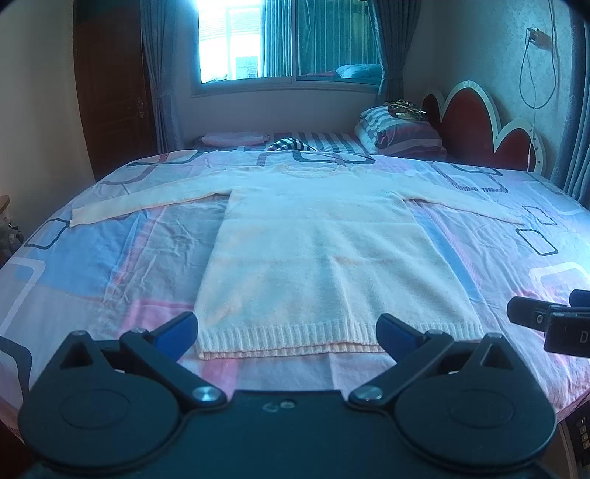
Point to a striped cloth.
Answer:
(291, 144)

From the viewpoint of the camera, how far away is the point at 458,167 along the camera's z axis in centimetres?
81.9

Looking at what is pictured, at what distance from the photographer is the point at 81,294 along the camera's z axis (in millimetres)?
320

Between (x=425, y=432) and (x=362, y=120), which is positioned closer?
(x=425, y=432)

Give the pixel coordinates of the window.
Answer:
[288,41]

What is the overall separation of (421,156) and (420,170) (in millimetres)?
1027

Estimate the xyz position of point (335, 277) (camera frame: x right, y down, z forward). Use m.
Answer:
(0.062, 0.035, 0.359)

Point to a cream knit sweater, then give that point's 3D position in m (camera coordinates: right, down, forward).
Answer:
[313,254], at (0.037, 0.006, 0.407)

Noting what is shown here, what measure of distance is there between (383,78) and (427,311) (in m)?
2.251

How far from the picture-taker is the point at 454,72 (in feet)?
4.916

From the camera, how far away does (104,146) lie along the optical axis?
6.888 feet

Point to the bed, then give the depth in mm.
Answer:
[111,258], 391 mm

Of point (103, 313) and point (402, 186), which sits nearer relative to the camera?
point (103, 313)

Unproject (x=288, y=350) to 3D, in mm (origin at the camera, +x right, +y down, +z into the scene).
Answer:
(0, 106, 278)

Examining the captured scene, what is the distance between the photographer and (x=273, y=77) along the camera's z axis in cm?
196.3

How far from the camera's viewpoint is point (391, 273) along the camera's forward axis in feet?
1.232

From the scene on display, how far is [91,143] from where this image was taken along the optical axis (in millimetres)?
2062

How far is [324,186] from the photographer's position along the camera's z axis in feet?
2.018

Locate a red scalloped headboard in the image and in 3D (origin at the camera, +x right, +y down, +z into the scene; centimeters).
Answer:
(479,122), at (121.1, -81.4, 128.6)

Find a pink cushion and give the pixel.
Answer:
(236, 139)

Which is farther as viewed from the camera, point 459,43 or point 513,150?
point 459,43

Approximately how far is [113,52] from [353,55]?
2.273 meters

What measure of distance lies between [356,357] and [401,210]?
1.184 feet
